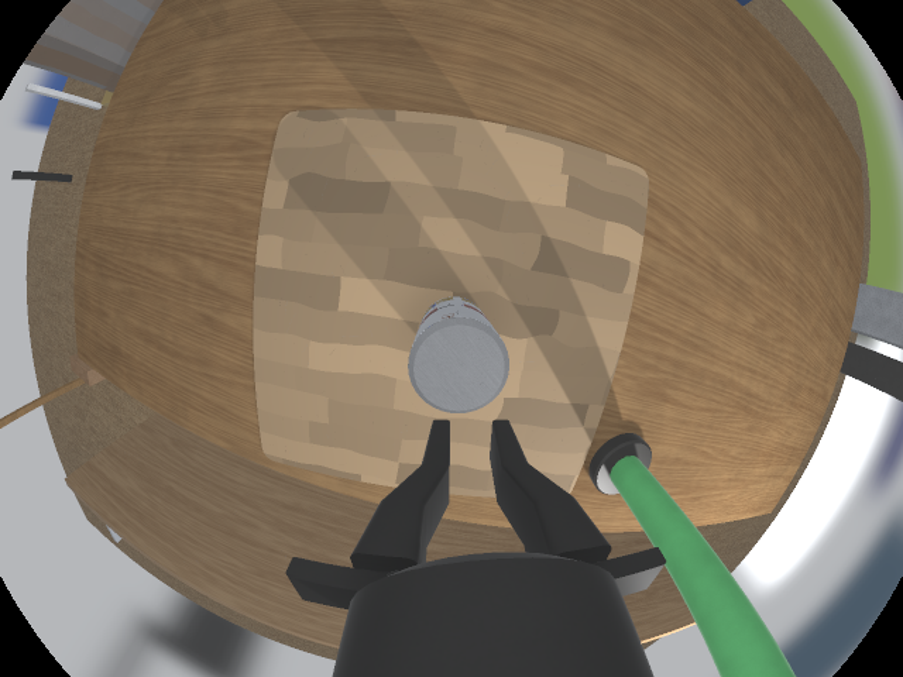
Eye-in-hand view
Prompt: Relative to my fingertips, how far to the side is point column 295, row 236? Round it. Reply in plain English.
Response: 7 inches left or so.

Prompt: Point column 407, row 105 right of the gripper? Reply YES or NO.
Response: NO

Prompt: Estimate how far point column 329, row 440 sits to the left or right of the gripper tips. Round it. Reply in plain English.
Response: 6 inches left or so.

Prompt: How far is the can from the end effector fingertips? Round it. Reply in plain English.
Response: The gap is 3 inches.

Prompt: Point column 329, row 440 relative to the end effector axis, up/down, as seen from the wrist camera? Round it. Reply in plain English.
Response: That's 6 inches down, gripper frame.

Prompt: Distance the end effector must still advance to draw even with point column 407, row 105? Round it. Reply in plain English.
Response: 8 inches or so.

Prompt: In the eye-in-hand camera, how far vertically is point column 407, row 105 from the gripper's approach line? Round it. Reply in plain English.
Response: Shift 9 inches up to line up.

